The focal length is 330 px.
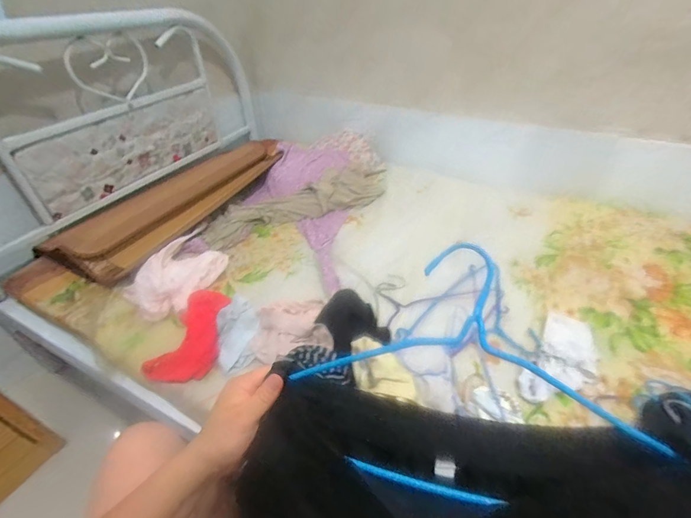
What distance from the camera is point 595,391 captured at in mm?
654

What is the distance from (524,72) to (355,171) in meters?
0.678

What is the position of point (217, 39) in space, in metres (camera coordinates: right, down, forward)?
(-0.541, -0.925, 1.406)

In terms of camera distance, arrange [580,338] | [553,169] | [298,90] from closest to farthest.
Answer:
[580,338] < [553,169] < [298,90]

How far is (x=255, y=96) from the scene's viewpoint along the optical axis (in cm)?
167.2

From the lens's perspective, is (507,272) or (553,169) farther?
(553,169)

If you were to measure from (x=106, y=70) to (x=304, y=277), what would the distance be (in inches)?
35.63

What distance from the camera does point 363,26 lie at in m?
1.365

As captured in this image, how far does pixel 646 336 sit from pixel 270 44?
171.9 centimetres

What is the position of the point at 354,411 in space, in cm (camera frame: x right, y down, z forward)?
(0.9, 16.4, 35.9)

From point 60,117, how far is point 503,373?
1329mm

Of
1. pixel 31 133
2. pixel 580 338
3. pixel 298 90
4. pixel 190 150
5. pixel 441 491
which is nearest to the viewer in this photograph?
pixel 441 491

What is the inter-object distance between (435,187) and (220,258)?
34.47 inches

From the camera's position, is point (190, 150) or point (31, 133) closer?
point (31, 133)

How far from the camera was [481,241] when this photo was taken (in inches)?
40.53

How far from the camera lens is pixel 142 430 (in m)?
0.517

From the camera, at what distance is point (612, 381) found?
67.4 centimetres

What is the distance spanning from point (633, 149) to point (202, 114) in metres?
1.591

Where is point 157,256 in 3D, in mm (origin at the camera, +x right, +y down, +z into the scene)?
(-510, -6, 903)

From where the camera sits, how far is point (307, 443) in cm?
35.4

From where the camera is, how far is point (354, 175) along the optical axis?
1335 mm

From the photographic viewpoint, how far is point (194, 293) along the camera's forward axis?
2.753 feet

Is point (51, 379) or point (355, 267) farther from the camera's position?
point (51, 379)
